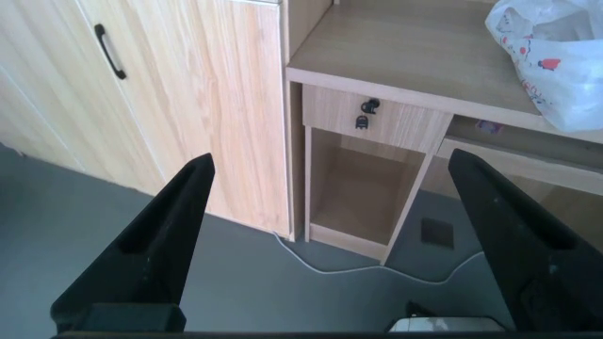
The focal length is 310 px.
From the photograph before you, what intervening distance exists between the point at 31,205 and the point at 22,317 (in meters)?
0.435

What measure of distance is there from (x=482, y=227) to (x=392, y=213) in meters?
0.950

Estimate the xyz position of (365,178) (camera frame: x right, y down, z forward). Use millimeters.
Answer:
(231, -1, 1107)

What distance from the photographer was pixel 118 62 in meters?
0.663

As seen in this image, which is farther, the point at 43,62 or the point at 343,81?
the point at 43,62

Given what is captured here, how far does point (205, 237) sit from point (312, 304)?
0.435 metres

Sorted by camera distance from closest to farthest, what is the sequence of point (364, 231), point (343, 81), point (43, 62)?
1. point (343, 81)
2. point (43, 62)
3. point (364, 231)

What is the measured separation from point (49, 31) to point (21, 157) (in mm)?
935

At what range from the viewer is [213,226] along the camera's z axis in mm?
1120

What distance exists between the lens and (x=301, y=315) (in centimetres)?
93.7

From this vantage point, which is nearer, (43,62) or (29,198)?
(43,62)

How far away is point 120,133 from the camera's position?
861 mm

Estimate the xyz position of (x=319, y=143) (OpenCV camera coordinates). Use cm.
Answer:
(5.0, -9.1, 80.2)

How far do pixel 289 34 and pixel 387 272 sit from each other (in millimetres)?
803

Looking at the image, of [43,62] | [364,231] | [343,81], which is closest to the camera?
[343,81]

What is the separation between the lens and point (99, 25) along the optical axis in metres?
0.596

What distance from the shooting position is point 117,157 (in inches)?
38.09

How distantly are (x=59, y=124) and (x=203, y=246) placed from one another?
58.0cm

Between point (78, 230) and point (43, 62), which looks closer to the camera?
point (43, 62)

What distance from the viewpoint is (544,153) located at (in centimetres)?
56.5

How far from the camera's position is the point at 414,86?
1.736 feet

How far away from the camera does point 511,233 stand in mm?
92

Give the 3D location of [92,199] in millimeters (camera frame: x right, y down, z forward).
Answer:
(-797, 76, 1171)
